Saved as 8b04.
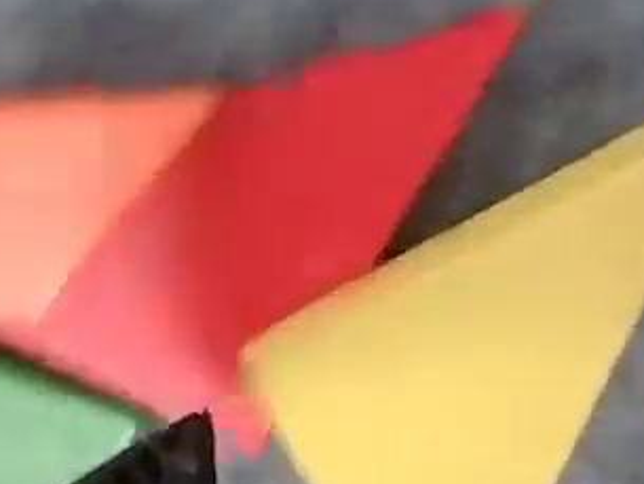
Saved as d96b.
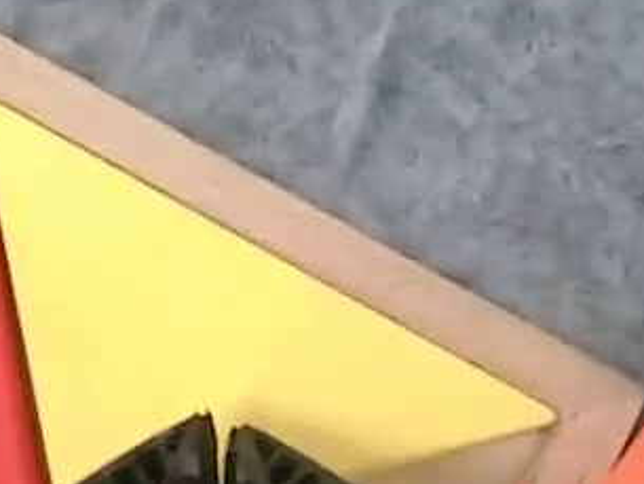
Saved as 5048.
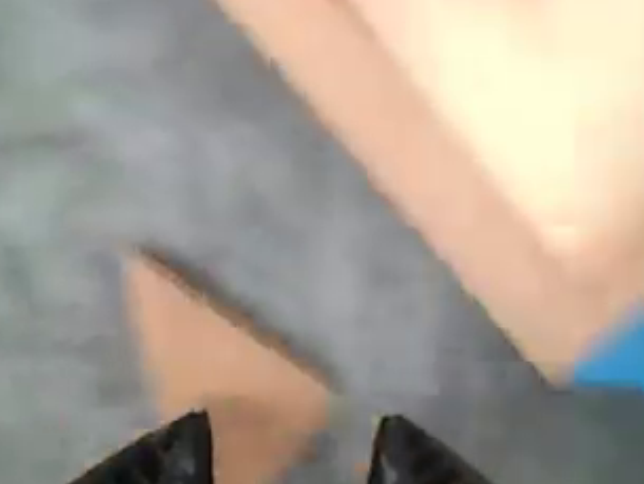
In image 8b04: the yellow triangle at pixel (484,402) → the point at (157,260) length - 4.4 cm
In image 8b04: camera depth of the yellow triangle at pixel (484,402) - 11.7 cm
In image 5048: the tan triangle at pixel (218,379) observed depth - 12.6 cm
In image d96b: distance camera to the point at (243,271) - 14.3 cm
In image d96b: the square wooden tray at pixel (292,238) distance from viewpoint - 14.6 cm
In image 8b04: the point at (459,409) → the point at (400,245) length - 2.5 cm
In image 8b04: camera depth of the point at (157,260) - 12.1 cm
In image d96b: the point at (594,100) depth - 15.9 cm
